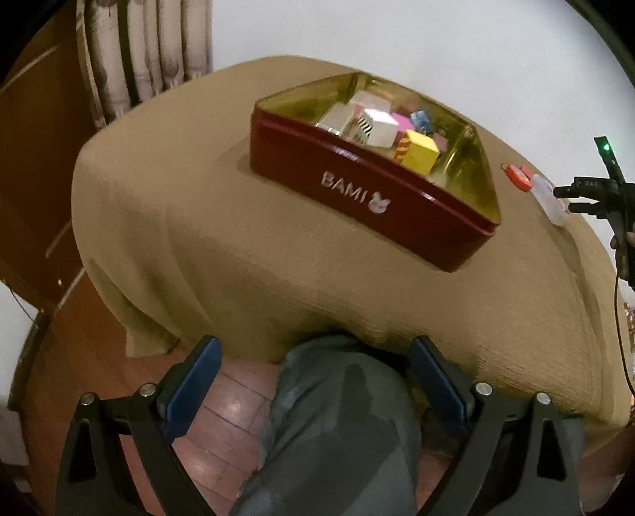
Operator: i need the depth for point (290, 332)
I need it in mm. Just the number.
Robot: 168
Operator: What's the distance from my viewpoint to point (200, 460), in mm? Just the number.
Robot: 412
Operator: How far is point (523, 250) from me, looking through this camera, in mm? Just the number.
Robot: 167
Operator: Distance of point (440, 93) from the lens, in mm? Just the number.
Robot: 426
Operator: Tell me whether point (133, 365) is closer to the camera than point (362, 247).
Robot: No
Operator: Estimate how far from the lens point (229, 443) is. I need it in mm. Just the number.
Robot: 453
